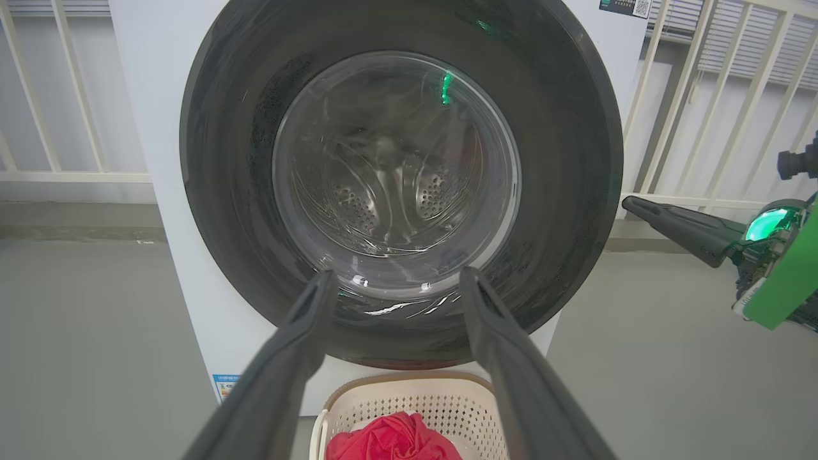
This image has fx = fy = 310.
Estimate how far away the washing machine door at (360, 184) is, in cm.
34.9
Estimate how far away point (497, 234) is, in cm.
44.2
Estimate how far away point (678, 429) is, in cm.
63.4
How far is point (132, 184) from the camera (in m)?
1.382
